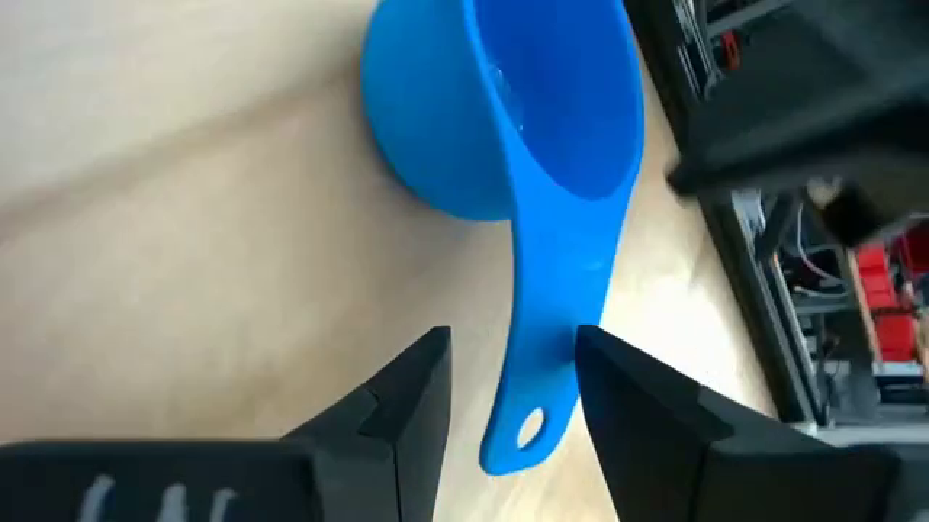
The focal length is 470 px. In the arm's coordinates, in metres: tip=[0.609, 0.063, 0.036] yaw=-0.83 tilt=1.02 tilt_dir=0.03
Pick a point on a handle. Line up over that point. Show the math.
Handle: pixel (549, 326)
Spot straight below the gripper: (512, 343)
Error right in the picture: about -0.003 m
Error up in the picture: about 0.001 m
Picture right, in the arm's axes = (cos(yaw), sin(yaw)) = (cos(-0.83), sin(-0.83)) = (0.675, -0.738)
Picture up, in the arm's axes = (-sin(yaw), cos(yaw)) = (0.738, 0.675)
Move = error right * picture right + error up * picture up = -0.003 * (0.675, -0.738) + 0.001 * (0.738, 0.675) = (-0.001, 0.003) m
Target = tip + move = (0.609, 0.063) + (-0.001, 0.003) = (0.608, 0.066) m
Length of the move = sqrt((-0.001)^2 + 0.003^2) = 0.003 m
Lined up already (within 0.02 m)? 0.003 < 0.02, so yes
